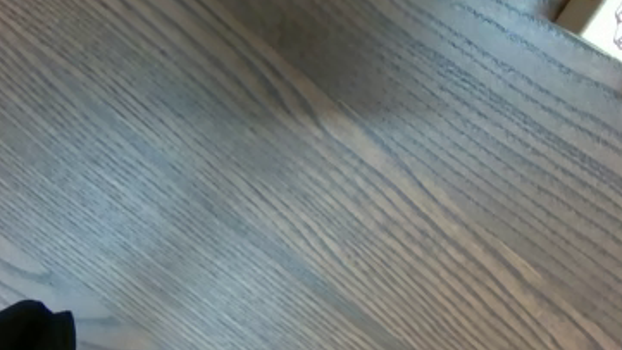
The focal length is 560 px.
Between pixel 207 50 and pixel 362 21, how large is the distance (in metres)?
0.066

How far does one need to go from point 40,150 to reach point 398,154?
16.3 cm

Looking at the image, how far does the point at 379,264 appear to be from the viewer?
27.2 centimetres

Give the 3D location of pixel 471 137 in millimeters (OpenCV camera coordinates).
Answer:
(70, -17, 243)

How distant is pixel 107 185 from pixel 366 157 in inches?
4.74

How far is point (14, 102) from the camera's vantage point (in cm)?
25.0

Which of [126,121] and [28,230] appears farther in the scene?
[28,230]

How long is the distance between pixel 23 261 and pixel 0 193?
1.46 inches

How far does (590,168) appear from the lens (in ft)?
0.804

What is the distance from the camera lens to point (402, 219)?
0.261 m

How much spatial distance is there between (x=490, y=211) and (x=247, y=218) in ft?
0.369

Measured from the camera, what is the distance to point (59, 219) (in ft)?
0.897

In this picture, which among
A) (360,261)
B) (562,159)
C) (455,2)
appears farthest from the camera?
(360,261)

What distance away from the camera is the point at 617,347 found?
0.282 meters

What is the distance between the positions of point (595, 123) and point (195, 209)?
0.601 feet

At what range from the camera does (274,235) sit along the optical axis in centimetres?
26.9

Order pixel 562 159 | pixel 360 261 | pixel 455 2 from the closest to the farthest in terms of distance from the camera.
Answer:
pixel 455 2 → pixel 562 159 → pixel 360 261

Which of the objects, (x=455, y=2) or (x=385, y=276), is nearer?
(x=455, y=2)

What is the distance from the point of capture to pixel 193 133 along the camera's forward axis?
0.821 ft

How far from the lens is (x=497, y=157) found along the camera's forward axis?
246 millimetres

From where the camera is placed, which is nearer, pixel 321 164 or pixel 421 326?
pixel 321 164

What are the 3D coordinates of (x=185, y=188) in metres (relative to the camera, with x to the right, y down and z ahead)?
(-0.058, 0.006, 0.262)

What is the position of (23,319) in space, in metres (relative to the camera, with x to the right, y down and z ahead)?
(-0.043, 0.022, 0.087)
